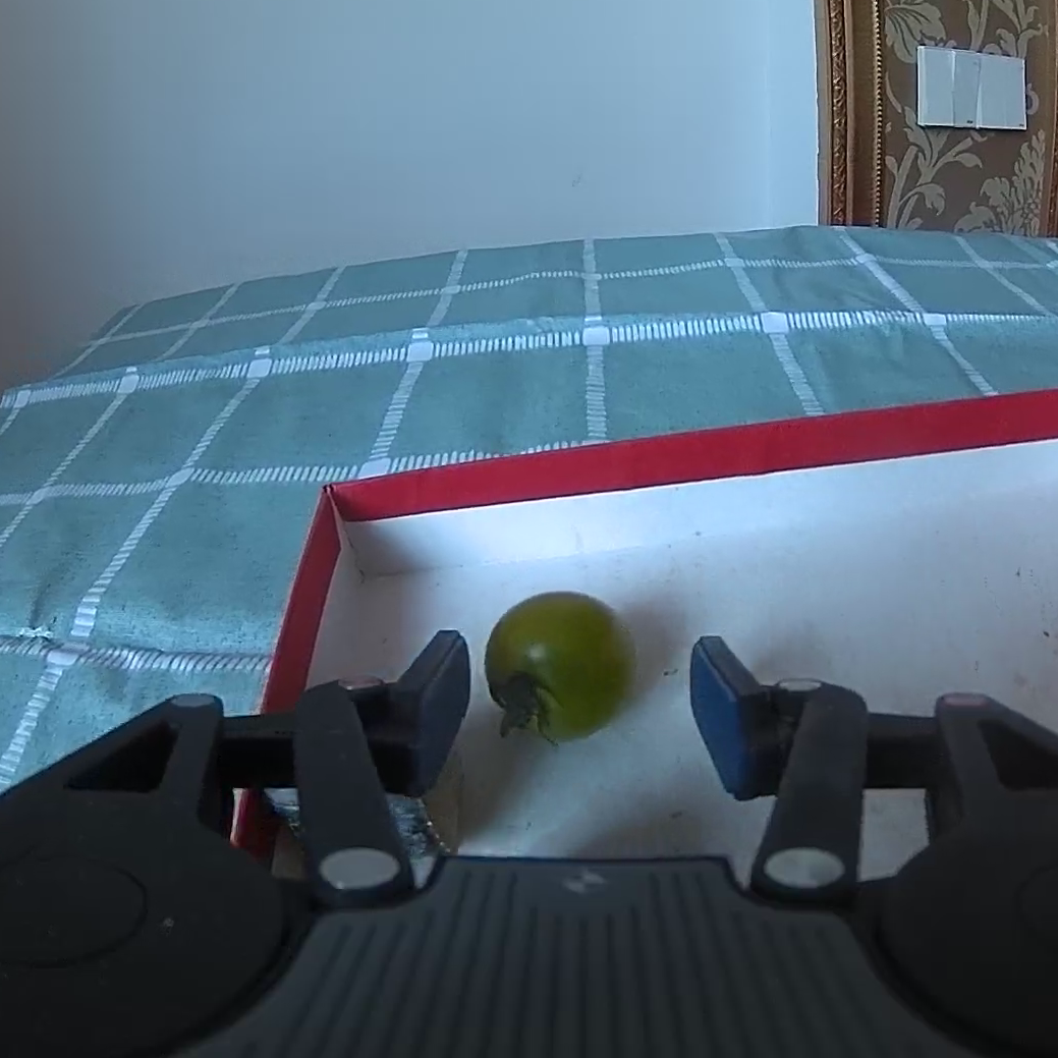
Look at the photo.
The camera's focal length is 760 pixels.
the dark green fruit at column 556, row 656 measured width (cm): 3
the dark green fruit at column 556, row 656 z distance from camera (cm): 16
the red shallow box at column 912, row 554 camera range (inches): 9
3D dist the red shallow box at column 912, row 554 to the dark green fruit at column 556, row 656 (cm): 12
